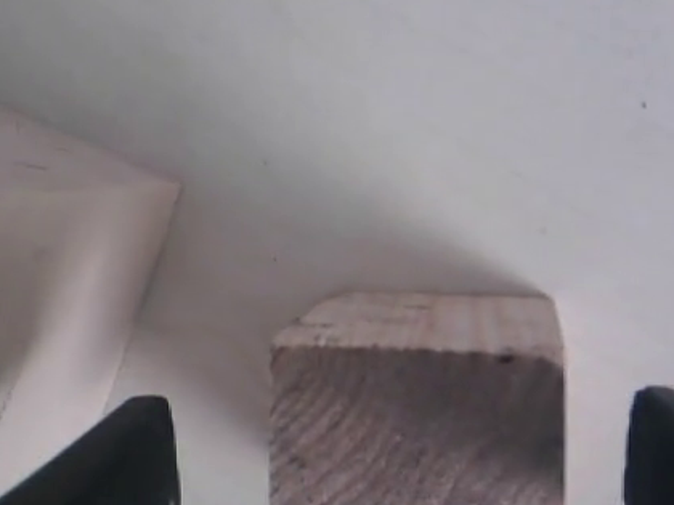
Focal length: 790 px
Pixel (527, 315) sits 15.5 cm from the camera.
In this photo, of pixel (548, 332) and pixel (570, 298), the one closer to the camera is pixel (548, 332).
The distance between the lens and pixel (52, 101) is 19.5 cm.
